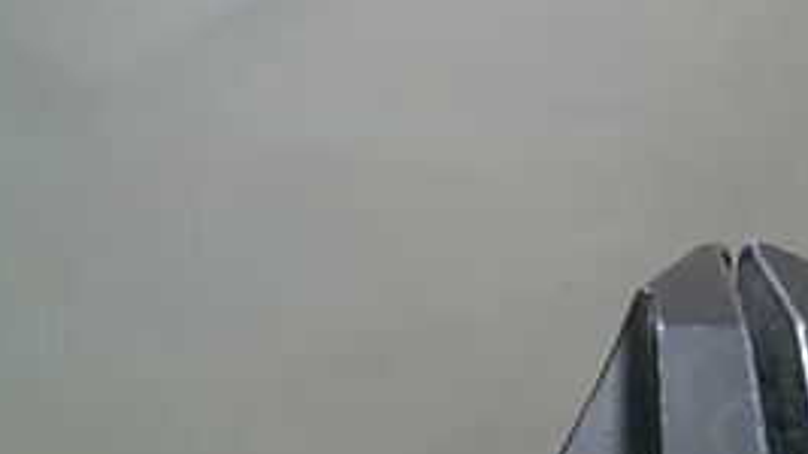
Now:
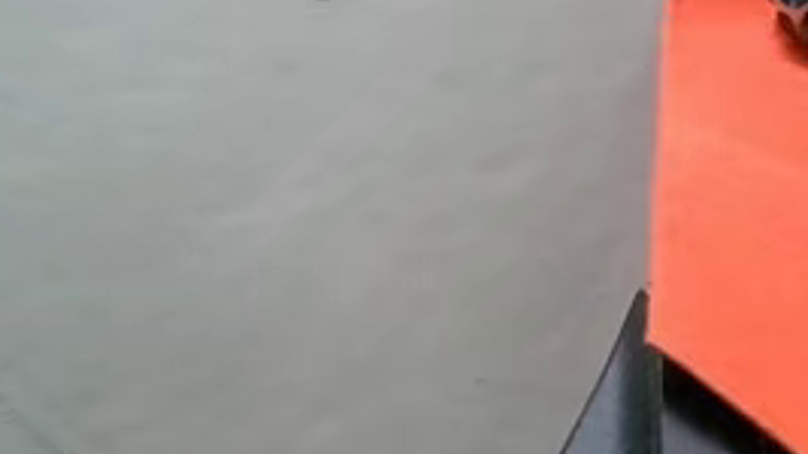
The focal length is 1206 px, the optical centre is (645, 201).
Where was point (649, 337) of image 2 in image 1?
on the gripper
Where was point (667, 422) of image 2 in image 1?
on the gripper
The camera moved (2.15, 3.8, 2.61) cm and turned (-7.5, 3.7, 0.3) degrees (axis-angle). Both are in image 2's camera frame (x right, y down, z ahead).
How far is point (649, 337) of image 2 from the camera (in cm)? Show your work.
In image 1: it moves with the camera, so can't triangulate
Depth: about 7.5 cm
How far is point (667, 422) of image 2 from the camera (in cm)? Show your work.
In image 1: it moves with the camera, so can't triangulate
Depth: about 6.8 cm
